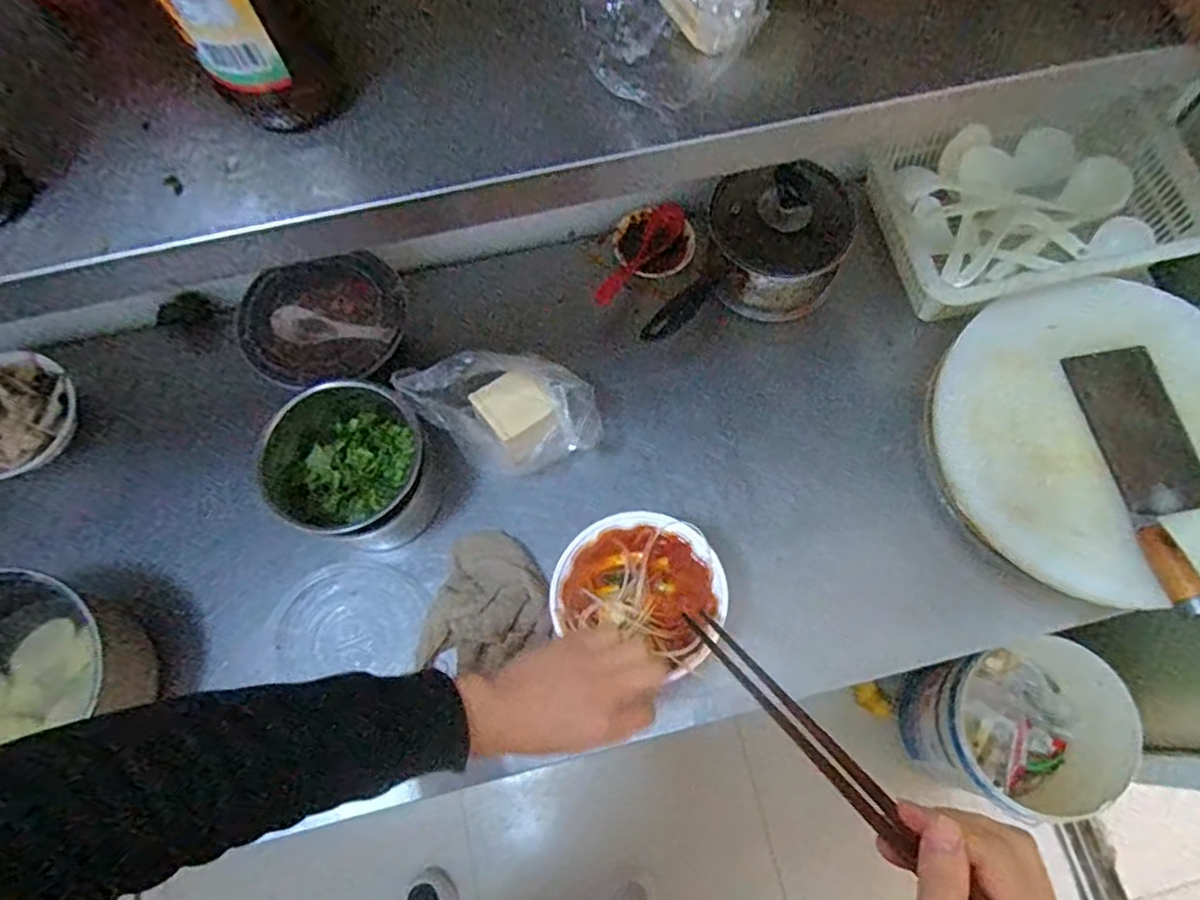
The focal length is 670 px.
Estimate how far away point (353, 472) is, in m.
0.63
